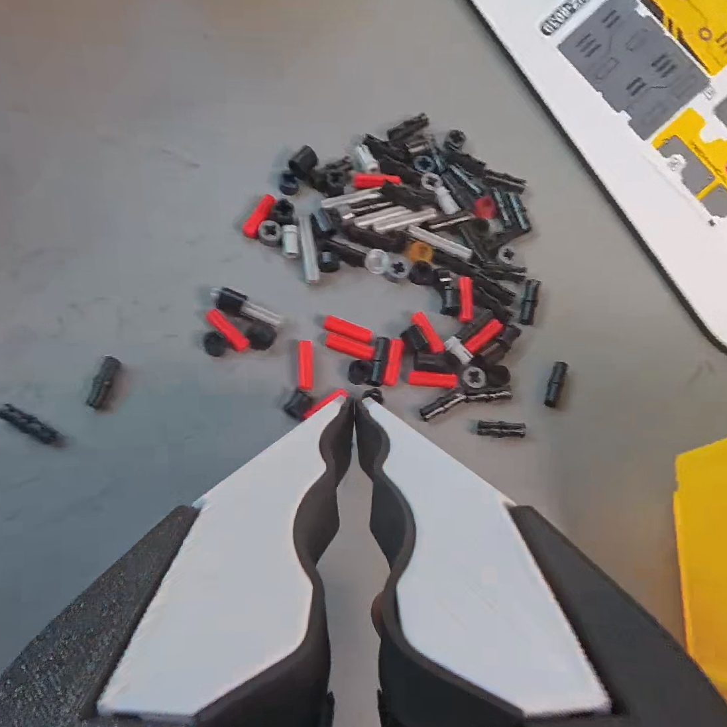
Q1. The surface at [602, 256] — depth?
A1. 8.4 inches

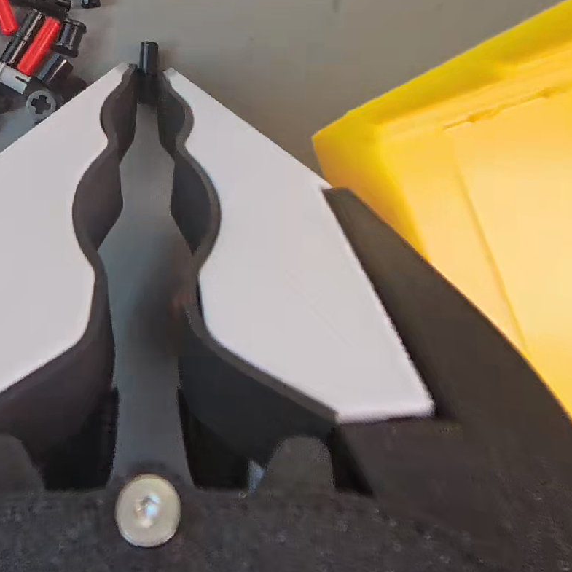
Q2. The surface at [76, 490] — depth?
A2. 5.9 inches

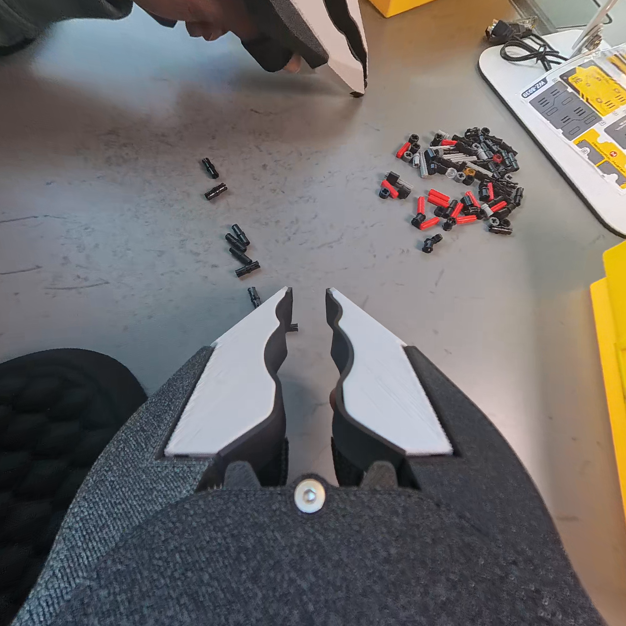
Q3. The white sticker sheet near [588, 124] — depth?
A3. 9.6 inches

